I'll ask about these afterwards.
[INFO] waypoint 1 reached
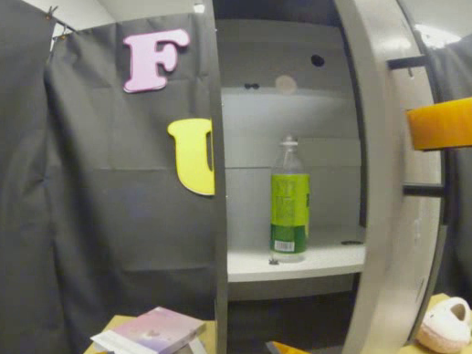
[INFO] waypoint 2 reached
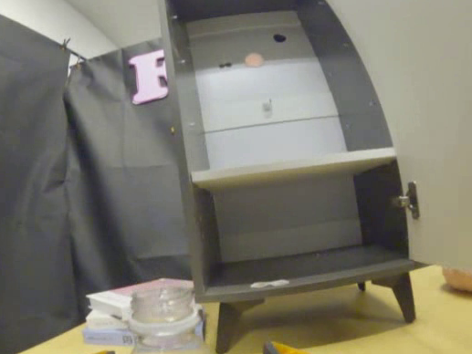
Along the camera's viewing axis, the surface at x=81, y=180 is 111.1 centimetres out.
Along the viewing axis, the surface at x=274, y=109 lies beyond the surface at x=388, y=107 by 33.3 centimetres.
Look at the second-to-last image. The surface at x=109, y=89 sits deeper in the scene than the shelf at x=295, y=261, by 62.7 centimetres.
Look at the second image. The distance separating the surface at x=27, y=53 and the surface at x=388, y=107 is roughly 150.7 centimetres.
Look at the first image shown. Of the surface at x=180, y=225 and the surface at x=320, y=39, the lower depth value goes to the surface at x=320, y=39.
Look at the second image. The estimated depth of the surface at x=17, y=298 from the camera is 70.5 centimetres.
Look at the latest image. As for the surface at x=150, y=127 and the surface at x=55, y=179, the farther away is the surface at x=150, y=127.
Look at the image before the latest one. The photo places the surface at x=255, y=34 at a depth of 71.2 centimetres.
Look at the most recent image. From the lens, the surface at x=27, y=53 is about 105.3 centimetres away.
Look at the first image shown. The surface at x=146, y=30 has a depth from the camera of 115.2 centimetres.
